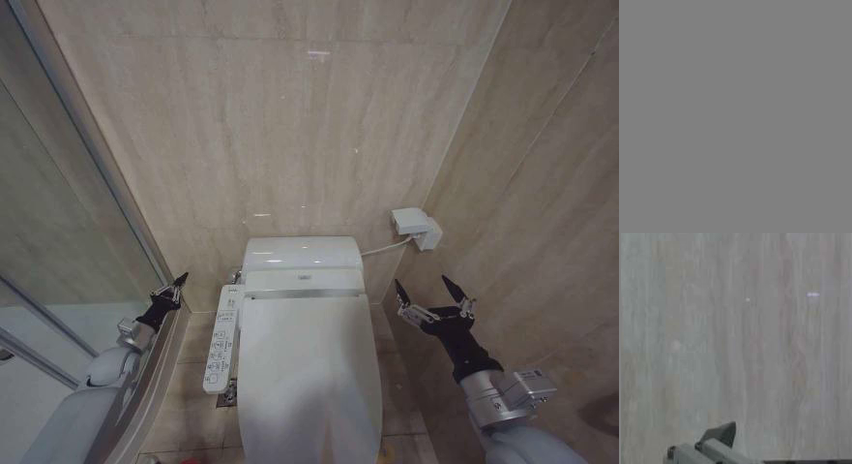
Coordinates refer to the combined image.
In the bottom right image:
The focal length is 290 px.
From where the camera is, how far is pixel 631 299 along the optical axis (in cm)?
67.7

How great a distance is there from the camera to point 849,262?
0.550 m

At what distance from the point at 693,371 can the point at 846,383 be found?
0.332m

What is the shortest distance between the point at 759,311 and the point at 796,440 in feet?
0.732

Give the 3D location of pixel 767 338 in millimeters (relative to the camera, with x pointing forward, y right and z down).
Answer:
(606, 68, -16)

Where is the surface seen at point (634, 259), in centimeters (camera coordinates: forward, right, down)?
(67.0, -21.5, -14.5)

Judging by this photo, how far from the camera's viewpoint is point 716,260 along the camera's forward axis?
623mm

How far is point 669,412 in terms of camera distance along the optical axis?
2.199 ft

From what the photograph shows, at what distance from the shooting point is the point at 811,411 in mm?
589

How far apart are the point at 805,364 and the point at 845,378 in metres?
0.088

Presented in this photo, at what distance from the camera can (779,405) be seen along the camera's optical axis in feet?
1.991

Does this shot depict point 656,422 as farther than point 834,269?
Yes

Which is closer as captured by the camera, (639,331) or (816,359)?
(816,359)

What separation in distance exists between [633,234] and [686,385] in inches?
10.66

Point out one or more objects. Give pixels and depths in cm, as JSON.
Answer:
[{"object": "beige tiled wall", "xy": [730, 285], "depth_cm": 61.9}]

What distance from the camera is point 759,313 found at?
1.990ft

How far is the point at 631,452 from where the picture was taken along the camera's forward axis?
2.277 ft
